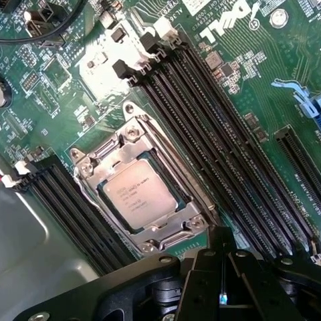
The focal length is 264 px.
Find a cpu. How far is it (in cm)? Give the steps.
Location: (145, 197)
Edge pixels: (121, 170), (157, 218)
Apparent size = √((157 − 121)² + (218 − 170)²) = 60 px
Actual size ≈ 3.9 cm
Distance = focal length × actual size ÷ apparent size = 264 × 3.9 ÷ 60 = 17.2 cm
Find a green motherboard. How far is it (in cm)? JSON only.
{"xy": [265, 87], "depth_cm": 13.5}
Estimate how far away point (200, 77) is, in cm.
13.7
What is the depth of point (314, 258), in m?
0.146
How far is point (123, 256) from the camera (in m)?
0.200
